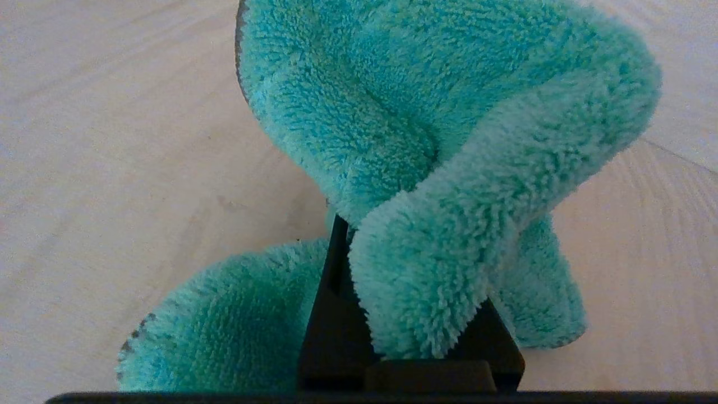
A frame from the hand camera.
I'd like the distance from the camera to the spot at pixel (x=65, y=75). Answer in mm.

139 mm.

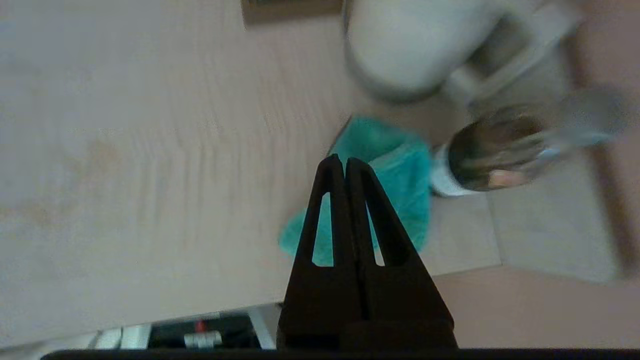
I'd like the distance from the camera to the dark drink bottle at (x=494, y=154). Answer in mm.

242 mm.

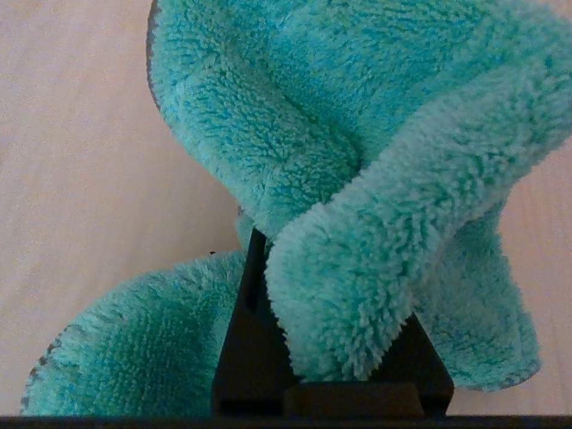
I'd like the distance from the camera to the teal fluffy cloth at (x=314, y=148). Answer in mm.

95 mm.

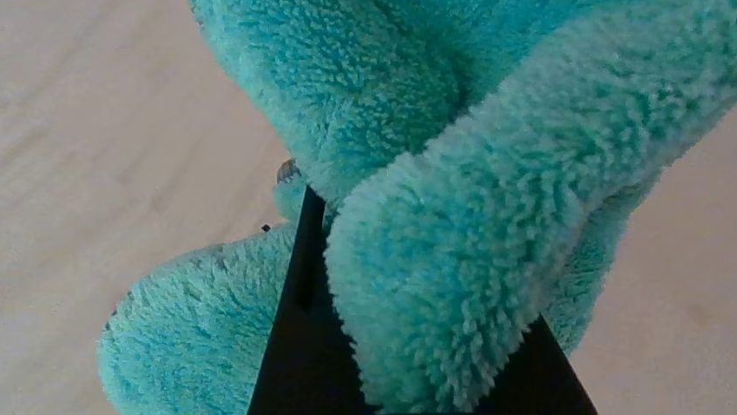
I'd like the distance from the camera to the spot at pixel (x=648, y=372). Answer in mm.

263 mm.

